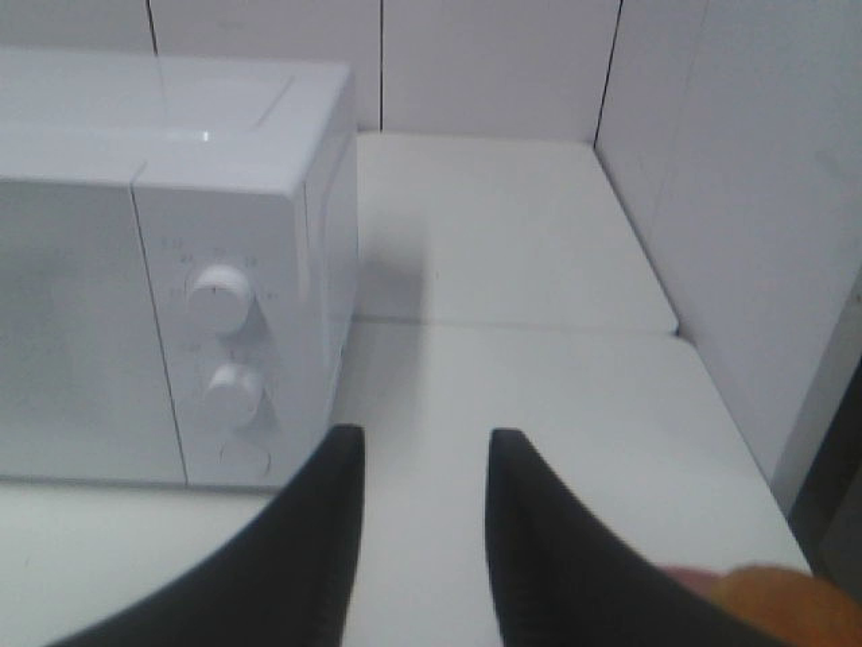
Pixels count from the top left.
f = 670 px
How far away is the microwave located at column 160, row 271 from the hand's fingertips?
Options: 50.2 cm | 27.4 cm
27.4 cm

